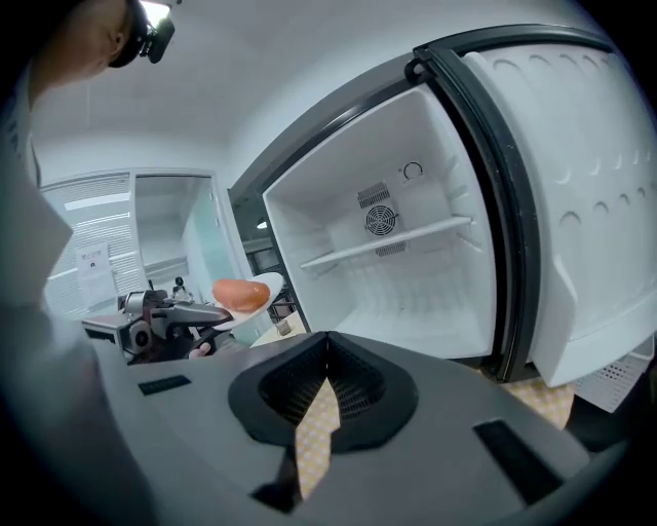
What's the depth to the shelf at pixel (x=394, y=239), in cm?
23.8
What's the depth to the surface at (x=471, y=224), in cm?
15.2
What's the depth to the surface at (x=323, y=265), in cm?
40.7
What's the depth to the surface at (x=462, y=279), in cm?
27.0
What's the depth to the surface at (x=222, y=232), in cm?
136.6
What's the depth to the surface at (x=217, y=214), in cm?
135.0
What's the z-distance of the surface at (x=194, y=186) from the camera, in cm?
134.6
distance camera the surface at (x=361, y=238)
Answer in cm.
43.8
